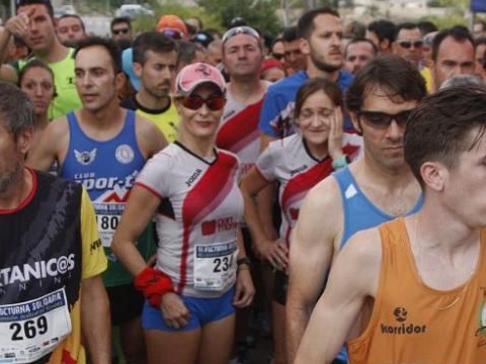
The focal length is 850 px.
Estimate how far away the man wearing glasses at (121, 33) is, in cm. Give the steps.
Edge pixels: (121, 16), (121, 49)
True size ≈ 38.8 cm
Apparent size = 49 − 16 = 33 px
Distance = focal length × true size / apparent size = 850 × 38.8 / 33 = 999.4 cm
